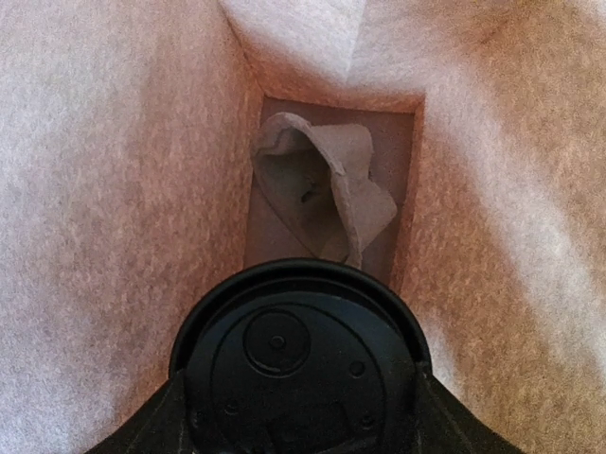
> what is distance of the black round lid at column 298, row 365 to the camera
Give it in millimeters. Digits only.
83
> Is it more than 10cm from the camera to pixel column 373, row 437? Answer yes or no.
no
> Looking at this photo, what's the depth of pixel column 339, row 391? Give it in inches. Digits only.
3.2
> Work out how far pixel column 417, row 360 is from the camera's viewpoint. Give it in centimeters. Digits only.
8.8
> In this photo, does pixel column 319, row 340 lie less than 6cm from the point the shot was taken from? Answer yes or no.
no
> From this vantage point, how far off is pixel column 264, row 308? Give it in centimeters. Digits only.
8.7
